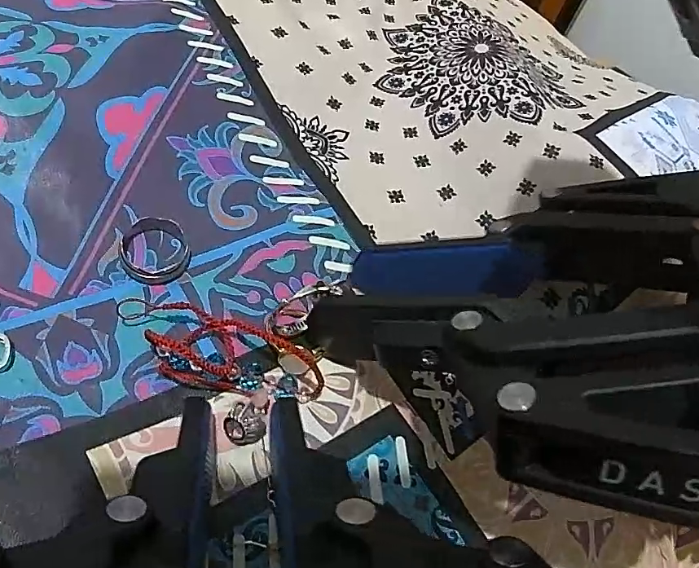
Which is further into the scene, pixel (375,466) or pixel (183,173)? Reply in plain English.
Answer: Pixel (183,173) is further.
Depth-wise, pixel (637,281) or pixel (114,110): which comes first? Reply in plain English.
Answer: Pretty sure it's pixel (637,281).
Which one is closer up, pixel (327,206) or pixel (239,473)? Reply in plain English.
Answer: pixel (239,473)
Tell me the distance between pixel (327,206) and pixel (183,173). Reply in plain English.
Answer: About 5.1 centimeters.
